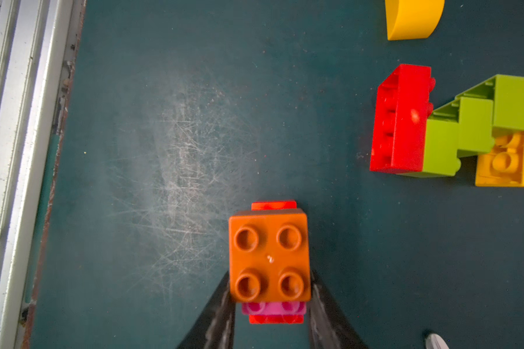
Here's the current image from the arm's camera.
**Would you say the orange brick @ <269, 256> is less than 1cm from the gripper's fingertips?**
no

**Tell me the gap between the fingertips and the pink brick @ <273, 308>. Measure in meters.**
about 0.010m

